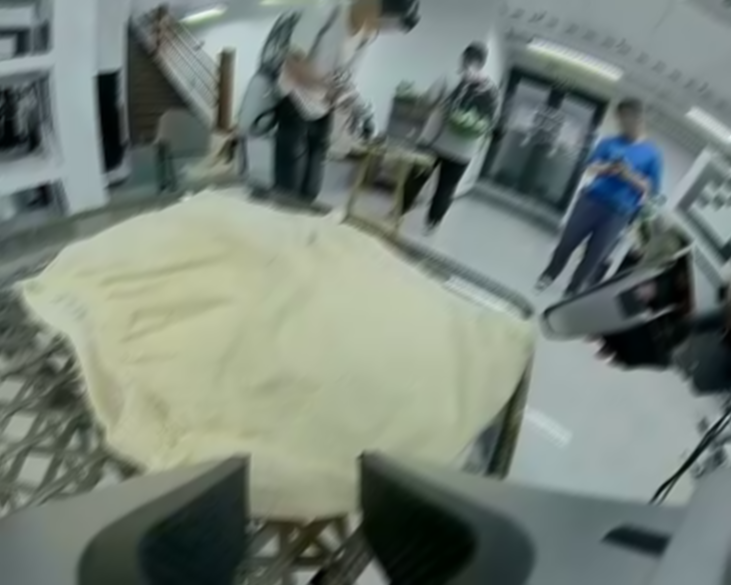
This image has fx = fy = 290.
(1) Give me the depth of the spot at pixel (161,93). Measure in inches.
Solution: 127.3
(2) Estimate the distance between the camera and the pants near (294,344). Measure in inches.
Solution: 8.4
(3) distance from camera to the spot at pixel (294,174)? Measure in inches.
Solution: 61.1
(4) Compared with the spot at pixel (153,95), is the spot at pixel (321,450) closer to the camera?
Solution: Yes.
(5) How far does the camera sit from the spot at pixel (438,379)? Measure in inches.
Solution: 9.0
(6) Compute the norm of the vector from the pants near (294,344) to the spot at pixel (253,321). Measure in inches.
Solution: 1.6
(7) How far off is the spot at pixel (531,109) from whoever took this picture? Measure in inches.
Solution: 178.7
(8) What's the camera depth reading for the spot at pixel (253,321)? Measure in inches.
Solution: 8.8
